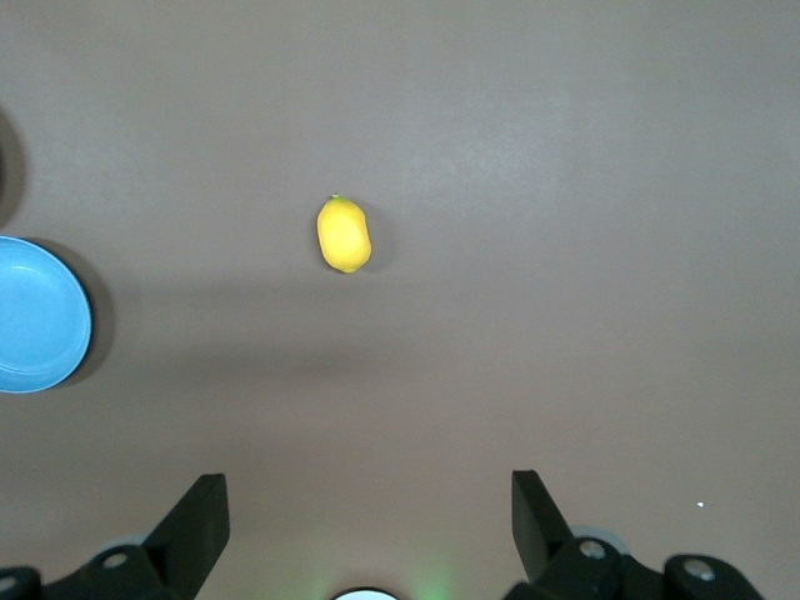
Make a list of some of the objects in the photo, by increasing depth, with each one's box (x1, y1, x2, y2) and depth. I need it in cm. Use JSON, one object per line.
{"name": "yellow lemon", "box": [318, 195, 371, 274], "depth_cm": 53.7}
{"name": "blue plate", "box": [0, 236, 91, 394], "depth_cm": 60.8}

